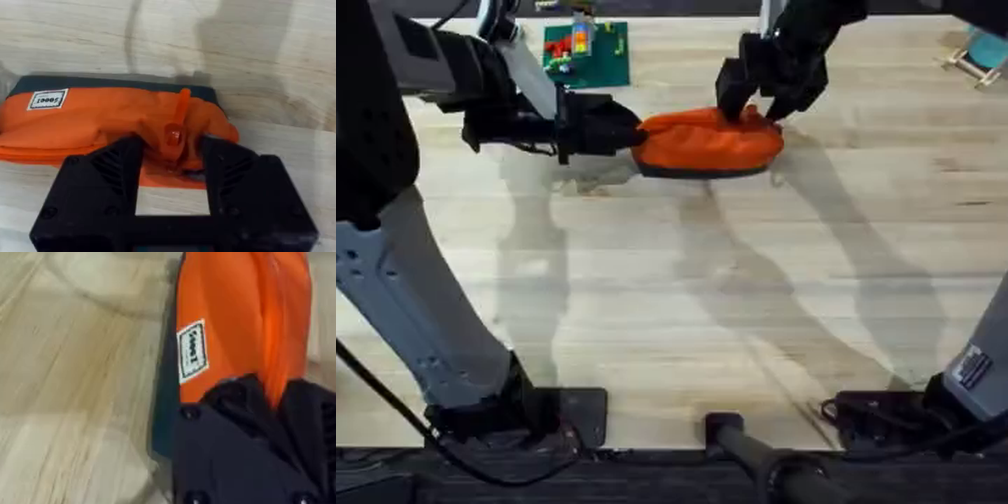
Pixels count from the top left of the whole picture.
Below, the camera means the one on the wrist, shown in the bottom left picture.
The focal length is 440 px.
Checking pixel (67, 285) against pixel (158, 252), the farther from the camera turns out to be pixel (158, 252).
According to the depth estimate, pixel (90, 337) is twelve inches from the camera.
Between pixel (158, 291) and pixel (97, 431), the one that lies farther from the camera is pixel (158, 291).
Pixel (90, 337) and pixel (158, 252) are five inches apart.
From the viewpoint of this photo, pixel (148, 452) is ten inches away.
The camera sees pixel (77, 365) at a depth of eleven inches.
